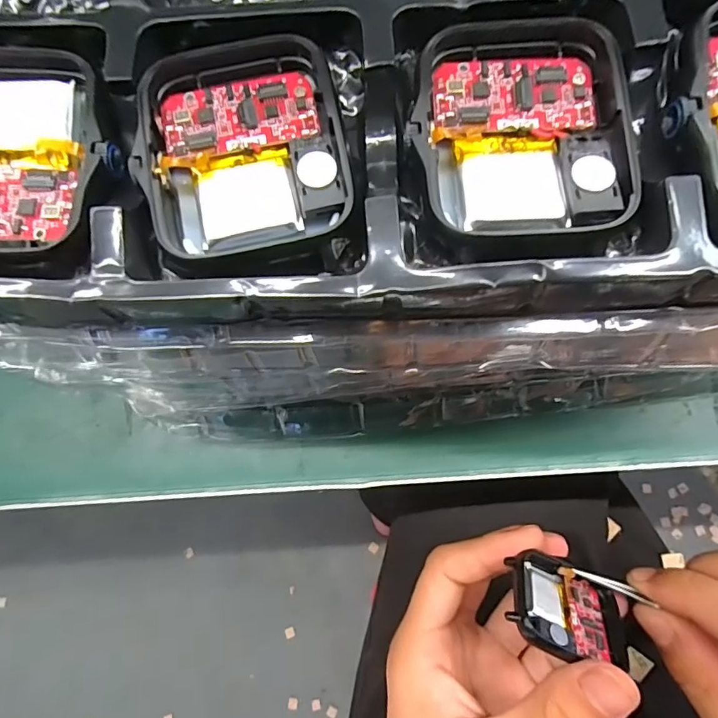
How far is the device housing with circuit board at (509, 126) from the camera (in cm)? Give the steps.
Endpoints: (406, 135), (634, 135)
Actual size ≈ 4.2 cm
Size in pixels = 634 - 406 = 228 px
Focal length ≈ 480 px
Distance = focal length × actual size / size in pixels = 480 × 4.2 / 228 = 8.8 cm
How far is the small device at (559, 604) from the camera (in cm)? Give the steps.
Endpoints: (505, 561), (627, 671)
Actual size ≈ 6.3 cm
Size in pixels = √((627 - 505)² + (671 - 561)²) = 164 px
Distance = focal length × actual size / size in pixels = 480 × 6.3 / 164 = 18.4 cm
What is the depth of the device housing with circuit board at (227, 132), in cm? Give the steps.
Endpoints: (130, 168), (341, 127)
Actual size ≈ 4.1 cm
Size in pixels = √((341 - 130)² + (168 - 127)²) = 215 px
Distance = focal length × actual size / size in pixels = 480 × 4.1 / 215 = 9.2 cm
